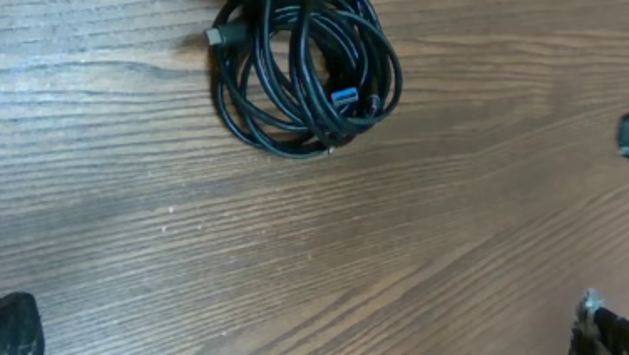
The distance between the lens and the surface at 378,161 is 373 mm.
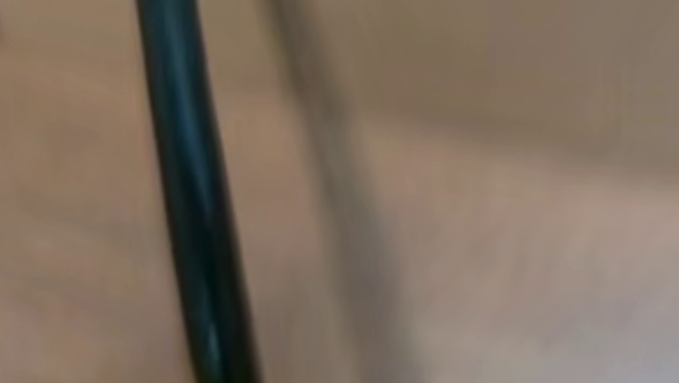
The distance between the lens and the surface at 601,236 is 375 mm.
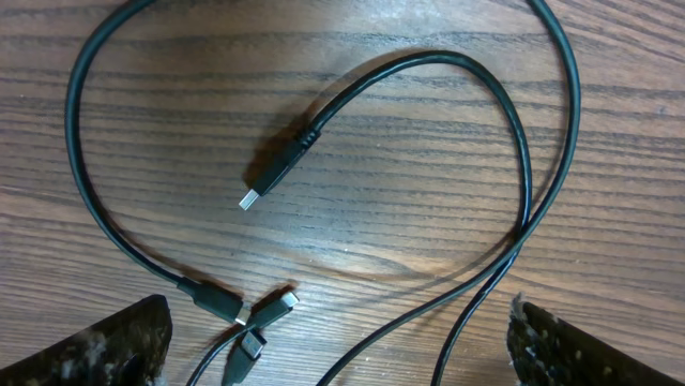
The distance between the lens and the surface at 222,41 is 134 mm.
